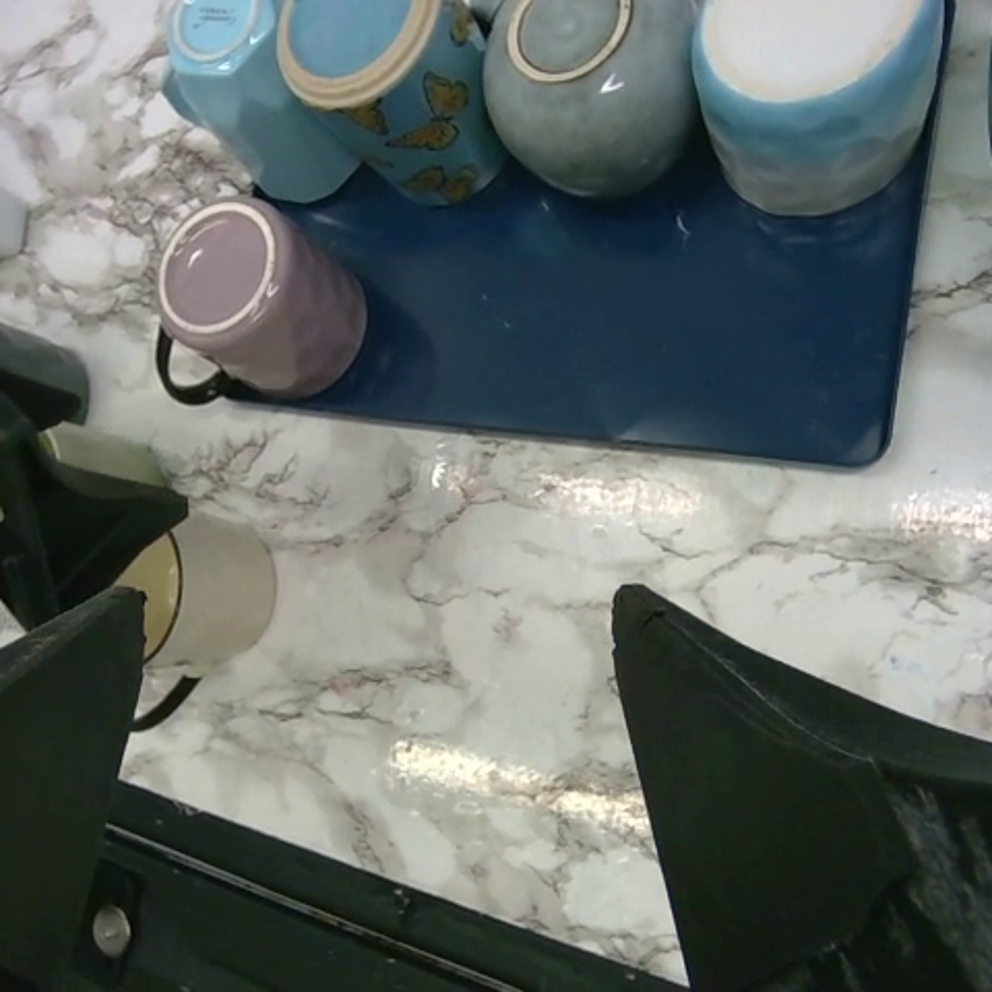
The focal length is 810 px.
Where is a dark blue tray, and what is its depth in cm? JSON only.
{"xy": [672, 319], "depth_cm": 39.0}
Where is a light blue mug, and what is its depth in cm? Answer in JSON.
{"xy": [226, 87], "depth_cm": 39.0}
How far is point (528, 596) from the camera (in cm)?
40.8
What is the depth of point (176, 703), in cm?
46.1
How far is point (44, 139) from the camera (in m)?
0.626
